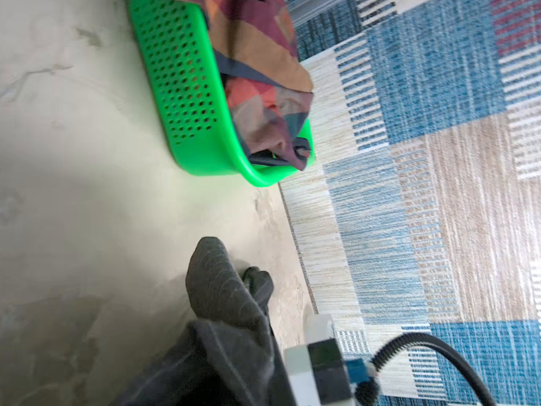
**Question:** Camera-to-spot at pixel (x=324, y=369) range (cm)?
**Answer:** 19.0 cm

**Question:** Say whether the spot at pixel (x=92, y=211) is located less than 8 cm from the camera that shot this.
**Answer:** no

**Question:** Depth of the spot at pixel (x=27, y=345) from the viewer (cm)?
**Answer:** 14.5 cm

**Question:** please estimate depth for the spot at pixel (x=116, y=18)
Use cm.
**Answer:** 25.6 cm

